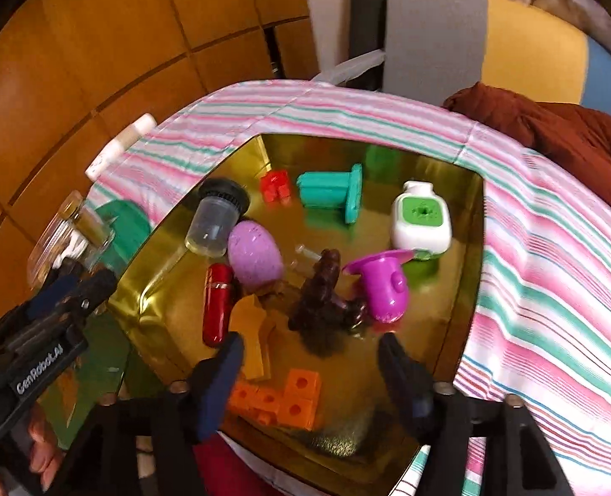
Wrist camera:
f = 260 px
[request] Depth of the gold tray at 438,335 from the viewer? Answer in a sentence.
[reply] Seen from the camera, the gold tray at 438,335 lies at a depth of 17.0 centimetres.
[request] From where the camera is, is the red capsule at 218,304 the more distant one compared to the spot at pixel 449,123? Return a boolean.
[reply] false
[request] Find the distance between the purple egg at 255,253 and the camera. Answer in a sentence.
[reply] From the lens, the purple egg at 255,253 is about 21.2 centimetres away.
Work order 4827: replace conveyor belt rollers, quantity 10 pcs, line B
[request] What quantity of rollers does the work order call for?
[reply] The work order calls for 10 pcs.
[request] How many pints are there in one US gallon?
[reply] Eight pints
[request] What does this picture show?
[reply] A black gripper is held over a shiny gold tray of small colourful objects, which sits on a striped cloth.
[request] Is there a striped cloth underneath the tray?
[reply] Yes, there is.
[request] How far away from the viewer does the spot at pixel 198,353 sit? Answer in a sentence.
[reply] The camera sees the spot at pixel 198,353 at a depth of 19.7 centimetres.
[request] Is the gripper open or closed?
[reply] The gripper is open.
